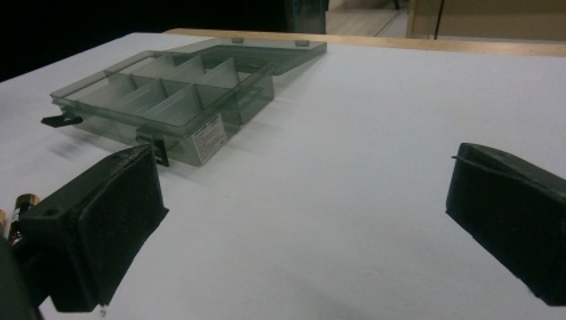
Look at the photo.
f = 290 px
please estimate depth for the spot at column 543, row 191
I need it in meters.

About 0.060 meters

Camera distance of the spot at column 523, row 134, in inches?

About 7.9 inches

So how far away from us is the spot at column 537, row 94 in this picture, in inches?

About 9.3 inches

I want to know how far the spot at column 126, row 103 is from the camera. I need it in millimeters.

About 268 millimeters

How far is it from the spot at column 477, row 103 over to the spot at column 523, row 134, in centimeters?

About 4.9 centimeters

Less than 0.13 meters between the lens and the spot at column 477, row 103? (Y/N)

N

